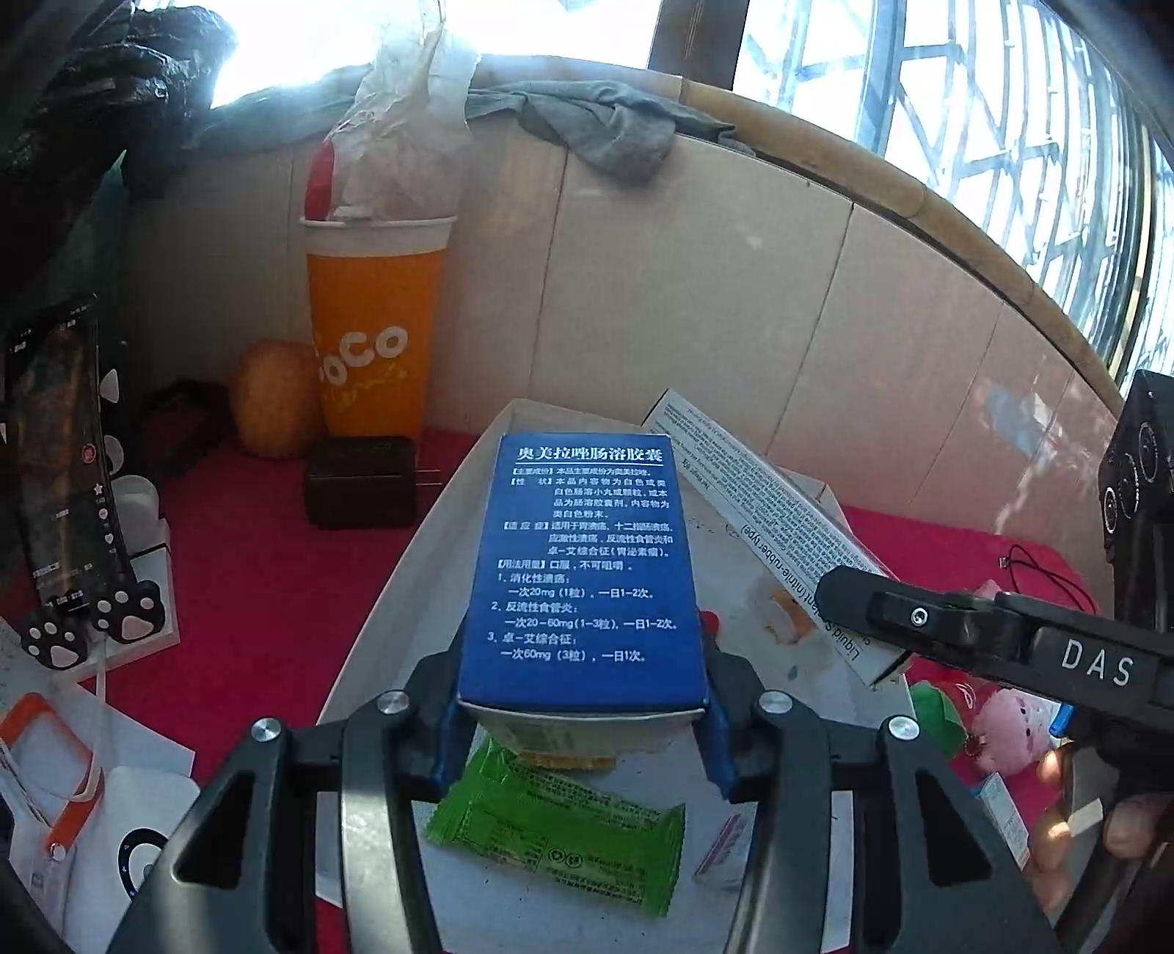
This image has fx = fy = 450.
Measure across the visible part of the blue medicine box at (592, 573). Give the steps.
Real size ≈ 4.8 cm
Opposite edges: (475, 572), (691, 574)
Size in the image = √((691 - 475)² + (574 - 572)²) = 216 px
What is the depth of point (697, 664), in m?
0.085
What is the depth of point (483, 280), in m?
0.272
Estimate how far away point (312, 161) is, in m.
0.147
